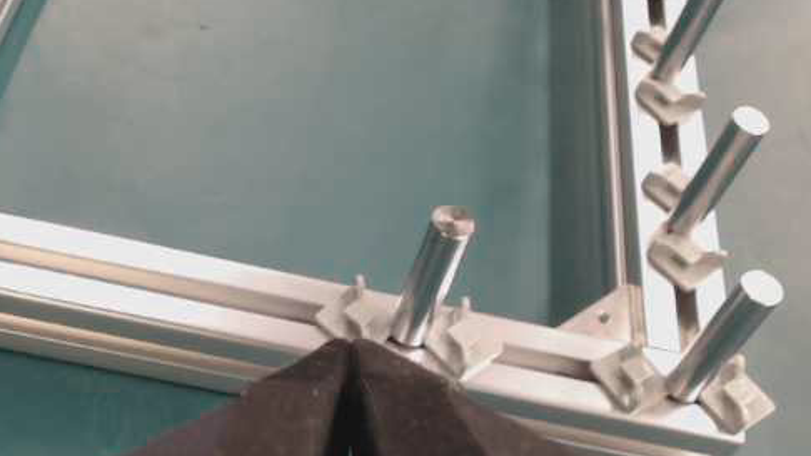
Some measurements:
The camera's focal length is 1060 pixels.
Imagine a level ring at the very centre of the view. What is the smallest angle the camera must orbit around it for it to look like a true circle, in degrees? 44
